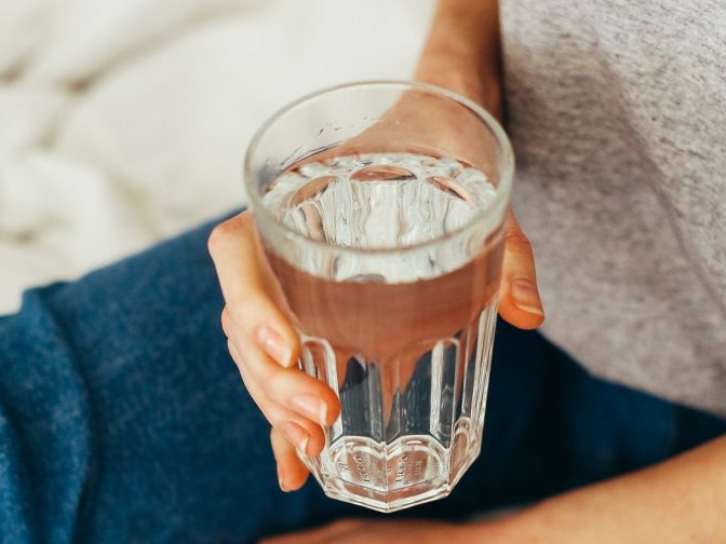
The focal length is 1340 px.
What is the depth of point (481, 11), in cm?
63.2
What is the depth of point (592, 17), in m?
0.543
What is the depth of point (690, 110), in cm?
52.7
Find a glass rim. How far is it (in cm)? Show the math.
Pixel: (401, 85)
Opposite edges: (243, 174), (513, 157)
Apparent size = √((513 - 243)² + (174 - 157)²) = 271 px
True size ≈ 8.4 cm
Depth = focal length × true size / apparent size = 1340 × 8.4 / 271 = 41.5 cm
